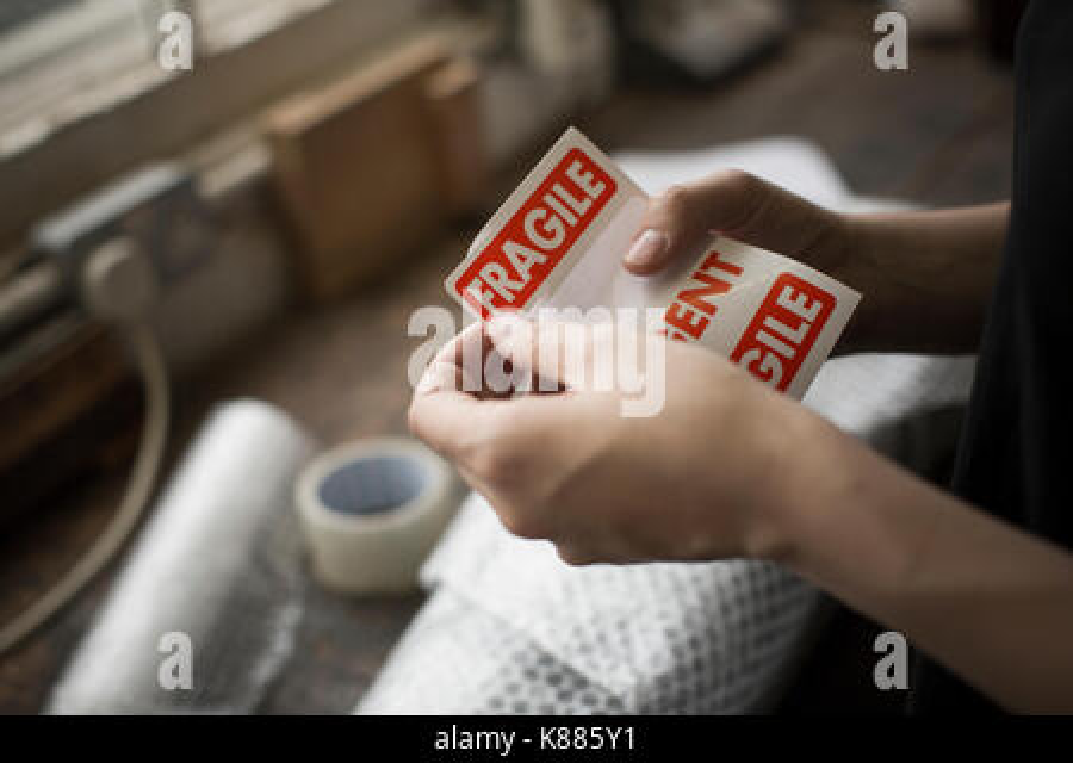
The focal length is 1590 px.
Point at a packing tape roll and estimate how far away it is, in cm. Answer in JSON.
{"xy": [373, 513], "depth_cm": 108.6}
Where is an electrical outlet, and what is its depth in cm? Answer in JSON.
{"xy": [134, 218], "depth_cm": 121.2}
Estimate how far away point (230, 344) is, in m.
1.352
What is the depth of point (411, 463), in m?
1.068
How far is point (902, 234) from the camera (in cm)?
83.0
